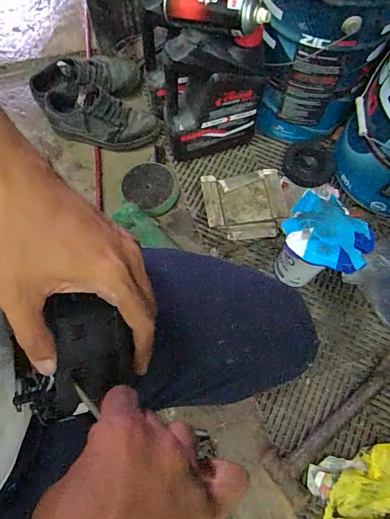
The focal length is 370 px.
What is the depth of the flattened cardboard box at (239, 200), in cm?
84.8
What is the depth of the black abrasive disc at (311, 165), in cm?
87.0
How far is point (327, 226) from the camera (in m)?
0.580
